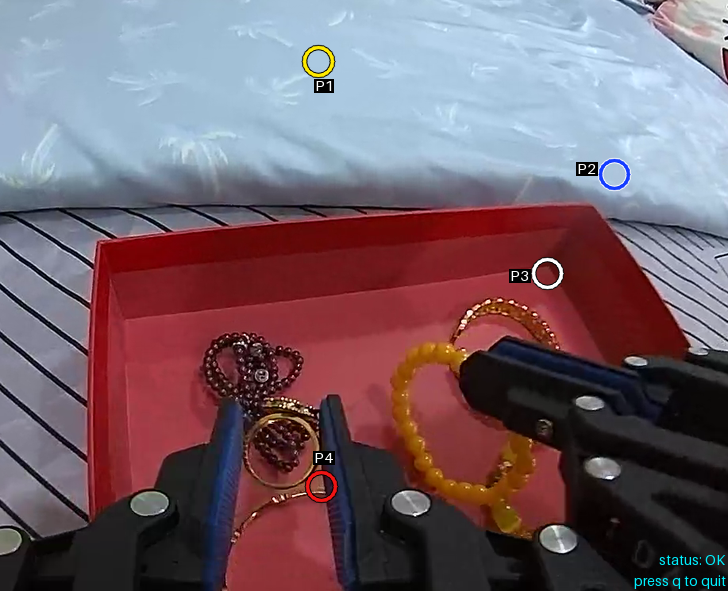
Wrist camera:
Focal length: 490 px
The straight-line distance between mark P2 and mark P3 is 4.0 inches.
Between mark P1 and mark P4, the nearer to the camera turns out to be mark P4.
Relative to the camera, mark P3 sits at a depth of 10.4 inches.
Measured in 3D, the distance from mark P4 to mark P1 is 10.3 inches.
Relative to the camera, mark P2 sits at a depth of 11.7 inches.
